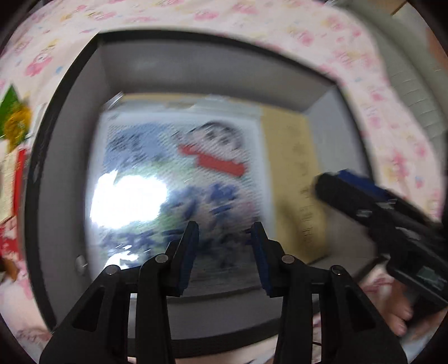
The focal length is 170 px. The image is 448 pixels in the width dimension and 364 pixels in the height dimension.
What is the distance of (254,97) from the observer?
211mm

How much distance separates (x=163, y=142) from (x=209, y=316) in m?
0.15

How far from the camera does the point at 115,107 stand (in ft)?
0.46

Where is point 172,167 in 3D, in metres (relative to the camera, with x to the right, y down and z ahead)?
(-0.042, -0.012, 0.140)

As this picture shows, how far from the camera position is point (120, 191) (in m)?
0.12

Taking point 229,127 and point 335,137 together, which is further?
point 335,137

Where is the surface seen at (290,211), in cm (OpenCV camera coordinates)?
(7.9, 3.3, 18.5)

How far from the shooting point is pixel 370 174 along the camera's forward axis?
0.14 m

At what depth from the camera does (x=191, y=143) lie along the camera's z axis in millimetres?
150

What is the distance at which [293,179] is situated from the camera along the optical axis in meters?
0.20

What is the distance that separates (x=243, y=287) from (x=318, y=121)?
0.797 ft

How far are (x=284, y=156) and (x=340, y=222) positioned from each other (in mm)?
118

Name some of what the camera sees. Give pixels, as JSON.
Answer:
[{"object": "red packet", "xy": [17, 179]}]

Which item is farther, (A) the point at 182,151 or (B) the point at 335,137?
(B) the point at 335,137

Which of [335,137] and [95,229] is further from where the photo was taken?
[335,137]

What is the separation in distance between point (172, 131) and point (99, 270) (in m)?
0.14

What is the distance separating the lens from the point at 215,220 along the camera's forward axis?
142 mm

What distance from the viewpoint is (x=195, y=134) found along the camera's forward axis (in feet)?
0.50
